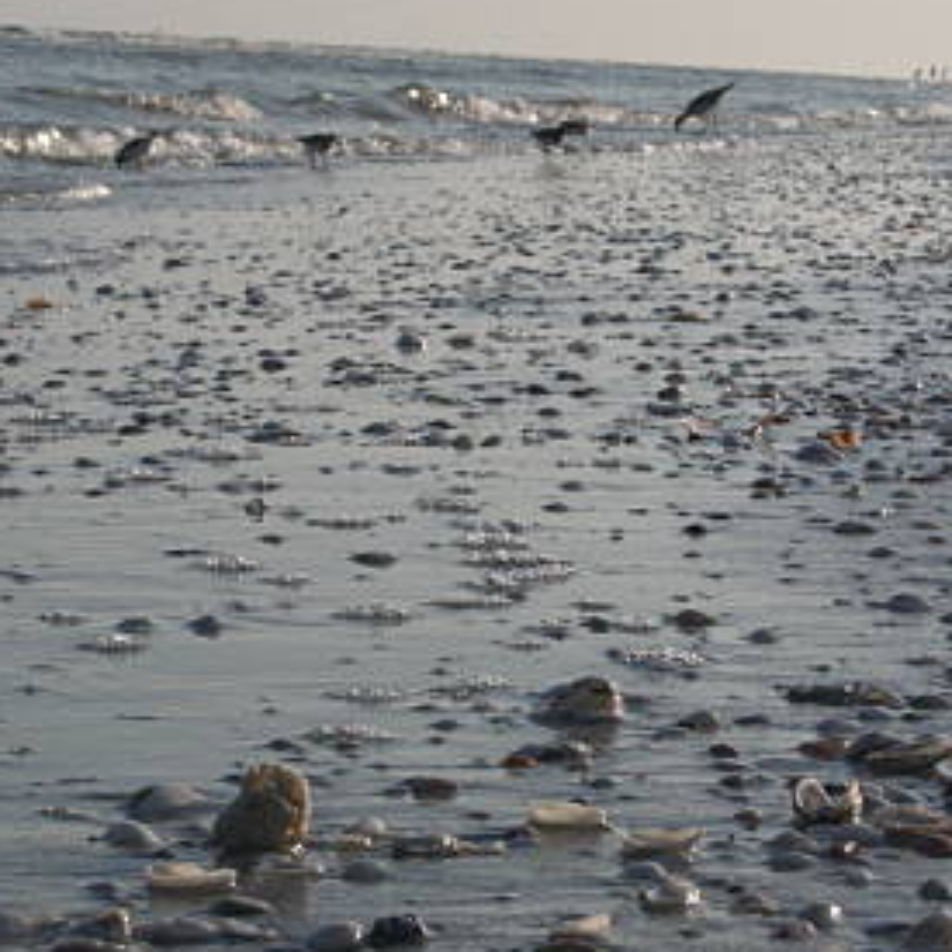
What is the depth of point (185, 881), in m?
5.309
